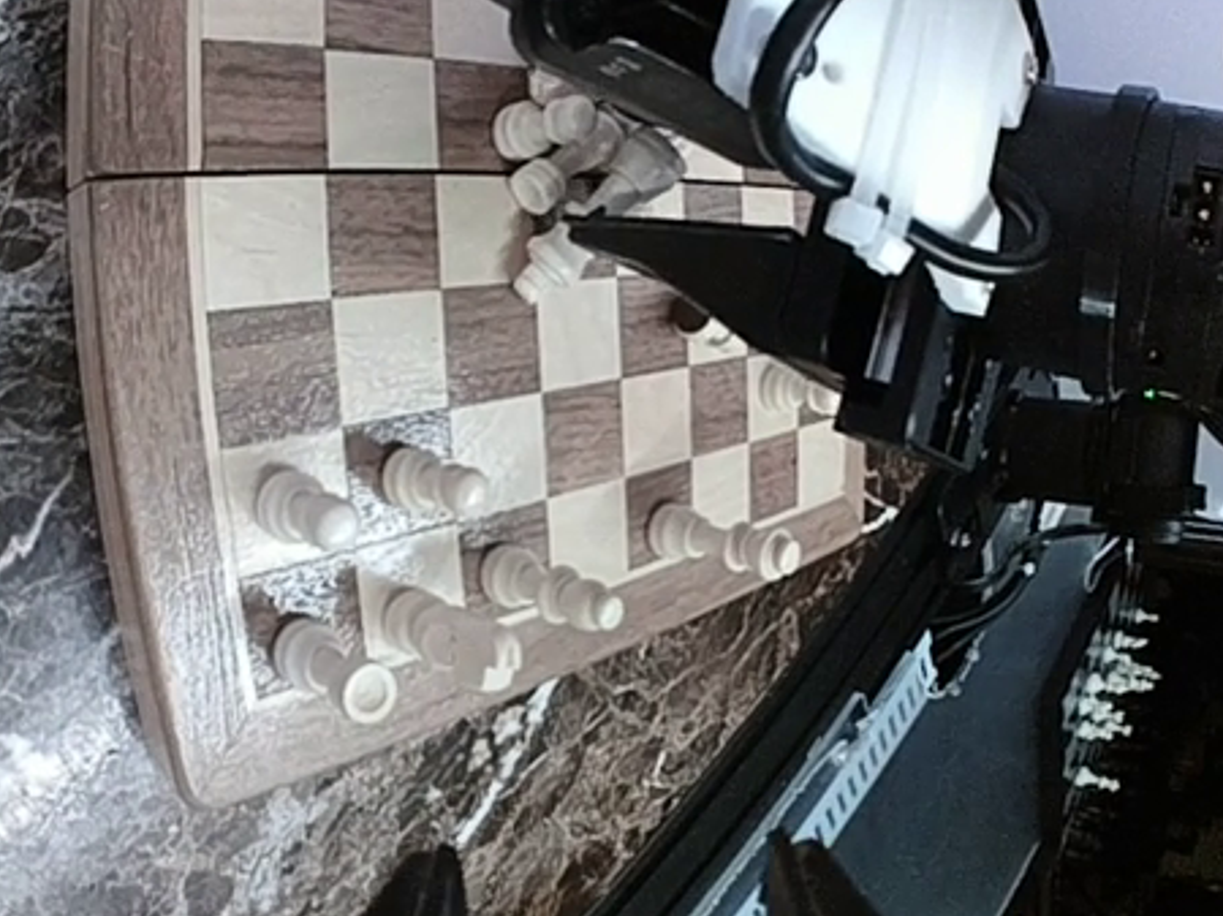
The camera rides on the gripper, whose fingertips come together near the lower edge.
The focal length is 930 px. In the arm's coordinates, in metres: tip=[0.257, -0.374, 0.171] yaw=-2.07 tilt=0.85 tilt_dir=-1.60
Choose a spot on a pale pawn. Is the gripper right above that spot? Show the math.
Pale pawn: at (428, 485)
Going straight down, the gripper lands at: (180, 620)
Gap right in the picture ≈ 0.058 m
Gap up in the picture ≈ 0.025 m
Picture right, in the arm's axes = (cos(yaw), sin(yaw)) = (cos(-2.07), sin(-2.07)) = (-0.479, -0.878)
Picture up, in the arm's axes = (-sin(yaw), cos(yaw)) = (0.878, -0.479)
Move = gap right · picture right + gap up · picture up = 0.058 · (-0.479, -0.878) + 0.025 · (0.878, -0.479) = (-0.006, -0.063) m
Goal = tip + move = (0.257, -0.374) + (-0.006, -0.063) = (0.251, -0.437) m
Distance to move = √((-0.006)² + (-0.063)²) = 0.063 m
Lined up (within 0.02 m)? 0.063 ≥ 0.02, so no
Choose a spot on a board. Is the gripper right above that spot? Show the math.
Board: at (300, 226)
Going straight down, the gripper lands at: (180, 620)
Gap right in the picture ≈ 0.034 m
Gap up in the picture ≈ 0.084 m
Picture right, in the arm's axes = (cos(yaw), sin(yaw)) = (cos(-2.07), sin(-2.07)) = (-0.479, -0.878)
Picture up, in the arm's axes = (-sin(yaw), cos(yaw)) = (0.878, -0.479)
Move = gap right · picture right + gap up · picture up = 0.034 · (-0.479, -0.878) + 0.084 · (0.878, -0.479) = (0.057, -0.070) m
Goal = tip + move = (0.257, -0.374) + (0.057, -0.070) = (0.314, -0.444) m
Distance to move = √(0.057² + (-0.070)²) = 0.090 m
Lined up (within 0.02 m)? 0.090 ≥ 0.02, so no
